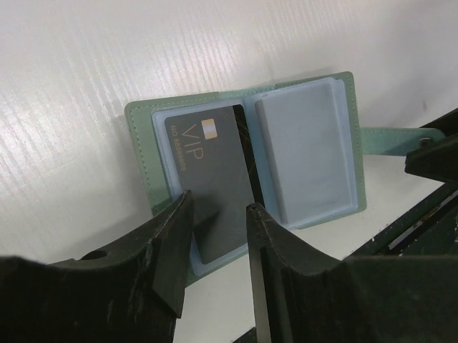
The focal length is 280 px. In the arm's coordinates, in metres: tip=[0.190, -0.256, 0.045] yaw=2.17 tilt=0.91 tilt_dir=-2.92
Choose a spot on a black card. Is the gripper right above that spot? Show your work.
Black card: pixel (210, 143)
Where the gripper would land: (207, 205)
Offset right in the picture ≈ 0.002 m
Offset up in the picture ≈ 0.036 m
Picture right, in the arm's axes = (cos(yaw), sin(yaw)) = (cos(2.17), sin(2.17)) = (-0.564, 0.826)
Picture up, in the arm's axes = (-sin(yaw), cos(yaw)) = (-0.826, -0.564)
Move = offset right · picture right + offset up · picture up = 0.002 · (-0.564, 0.826) + 0.036 · (-0.826, -0.564) = (-0.031, -0.019) m
Goal = tip + move = (0.190, -0.256) + (-0.031, -0.019) = (0.159, -0.275) m
Length of the move = √((-0.031)² + (-0.019)²) = 0.036 m
Lined up (within 0.02 m)? 0.036 ≥ 0.02, so no
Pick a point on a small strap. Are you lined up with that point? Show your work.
Small strap: pixel (381, 141)
Where the gripper would land: (207, 205)
Offset right in the picture ≈ 0.128 m
Offset up in the picture ≈ 0.040 m
Picture right, in the arm's axes = (cos(yaw), sin(yaw)) = (cos(2.17), sin(2.17)) = (-0.564, 0.826)
Picture up, in the arm's axes = (-sin(yaw), cos(yaw)) = (-0.826, -0.564)
Move = offset right · picture right + offset up · picture up = 0.128 · (-0.564, 0.826) + 0.040 · (-0.826, -0.564) = (-0.105, 0.083) m
Goal = tip + move = (0.190, -0.256) + (-0.105, 0.083) = (0.085, -0.173) m
Length of the move = √((-0.105)² + 0.083²) = 0.134 m
Lined up (within 0.02 m)? 0.134 ≥ 0.02, so no
